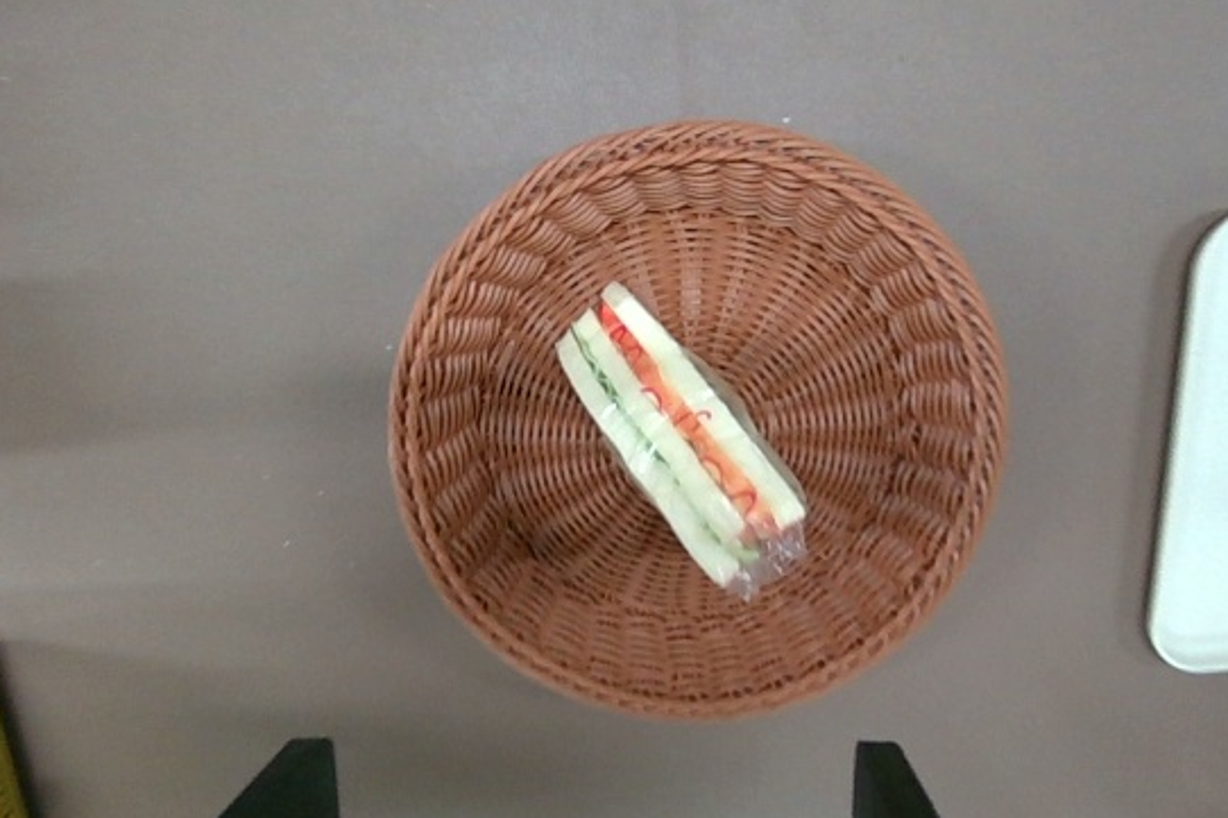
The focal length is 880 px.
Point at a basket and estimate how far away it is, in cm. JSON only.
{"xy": [775, 254], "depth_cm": 43.3}
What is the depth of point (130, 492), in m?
0.47
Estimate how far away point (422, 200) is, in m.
0.43
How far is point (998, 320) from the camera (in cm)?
46.2
